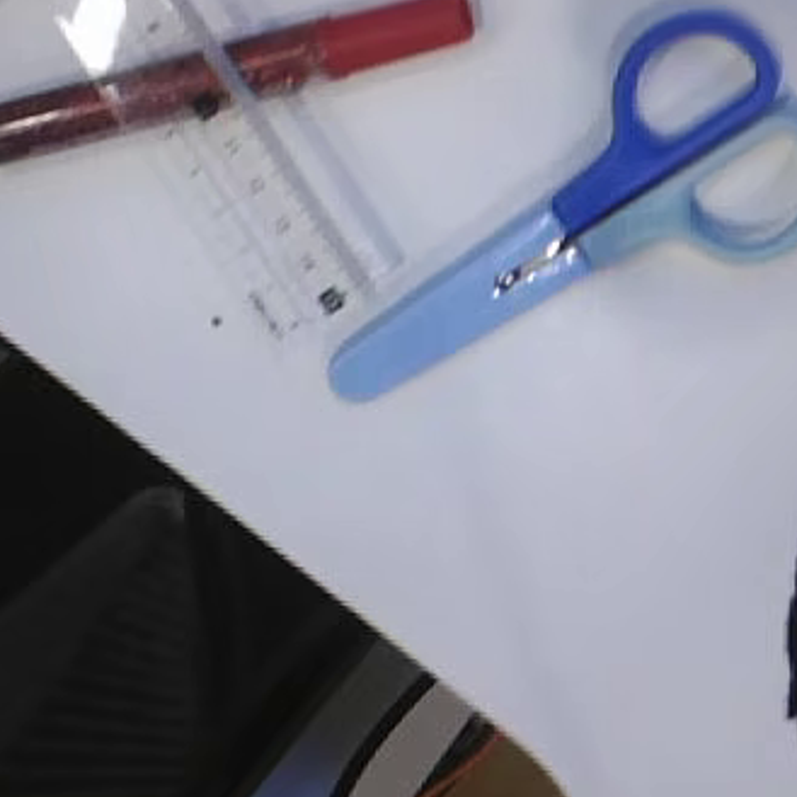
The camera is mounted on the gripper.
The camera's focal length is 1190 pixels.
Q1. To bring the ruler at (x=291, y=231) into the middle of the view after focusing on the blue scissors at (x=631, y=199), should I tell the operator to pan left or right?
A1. left

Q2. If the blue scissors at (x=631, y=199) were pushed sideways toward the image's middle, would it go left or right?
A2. left

